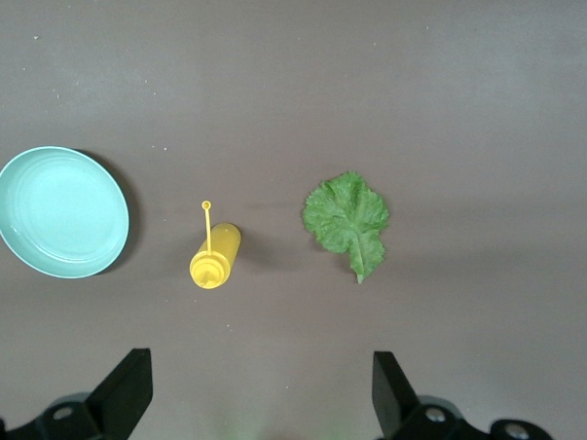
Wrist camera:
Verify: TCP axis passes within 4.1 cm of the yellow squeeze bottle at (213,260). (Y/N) N
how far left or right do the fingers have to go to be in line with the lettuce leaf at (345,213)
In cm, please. Lining my fingers up with the lettuce leaf at (345,213) takes a sideways move of 9.5 cm right.
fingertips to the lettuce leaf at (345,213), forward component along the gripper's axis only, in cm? Measured along the approach axis, the fingertips are short of the lettuce leaf at (345,213) by 39.8 cm.
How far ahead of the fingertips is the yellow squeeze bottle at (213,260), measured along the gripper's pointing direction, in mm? The fingertips would draw even with the yellow squeeze bottle at (213,260) after a forward move of 270 mm.
